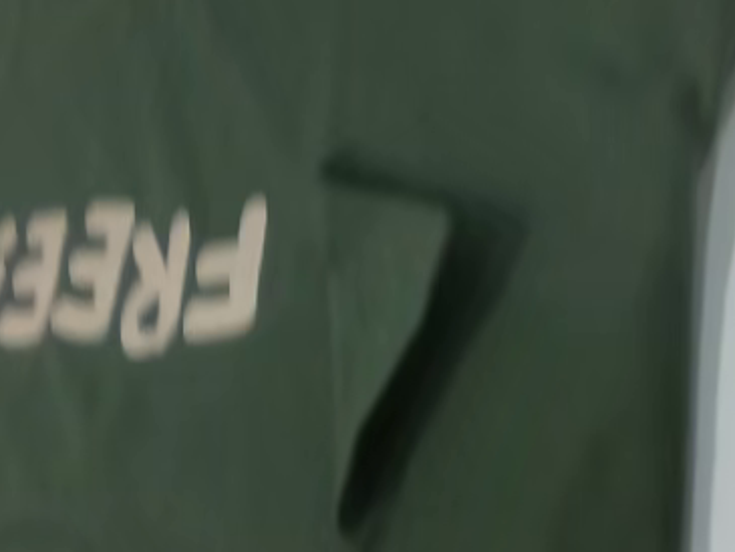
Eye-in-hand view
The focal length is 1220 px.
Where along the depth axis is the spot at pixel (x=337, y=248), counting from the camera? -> 14.4 in.
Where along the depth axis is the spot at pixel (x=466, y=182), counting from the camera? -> 13.6 in.
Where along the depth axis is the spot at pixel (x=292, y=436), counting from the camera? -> 14.2 in.
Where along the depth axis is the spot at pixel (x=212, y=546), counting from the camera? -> 14.5 in.
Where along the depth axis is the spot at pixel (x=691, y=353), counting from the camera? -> 11.2 in.
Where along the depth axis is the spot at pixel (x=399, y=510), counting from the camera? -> 12.8 in.
